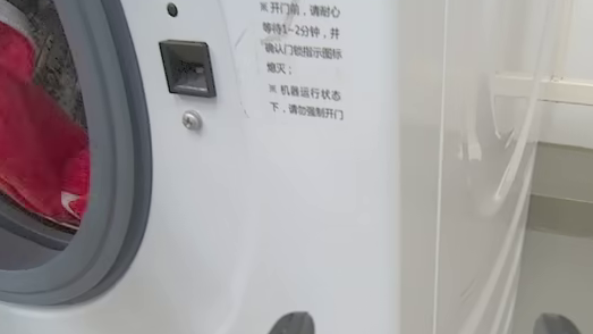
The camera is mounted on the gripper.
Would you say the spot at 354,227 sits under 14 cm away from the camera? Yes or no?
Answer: no
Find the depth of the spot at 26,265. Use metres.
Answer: 0.400
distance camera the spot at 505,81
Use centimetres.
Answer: 36.4
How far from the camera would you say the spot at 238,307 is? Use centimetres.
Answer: 27.7
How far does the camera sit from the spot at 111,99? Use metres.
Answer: 0.283
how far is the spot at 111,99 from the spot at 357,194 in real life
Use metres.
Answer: 0.130
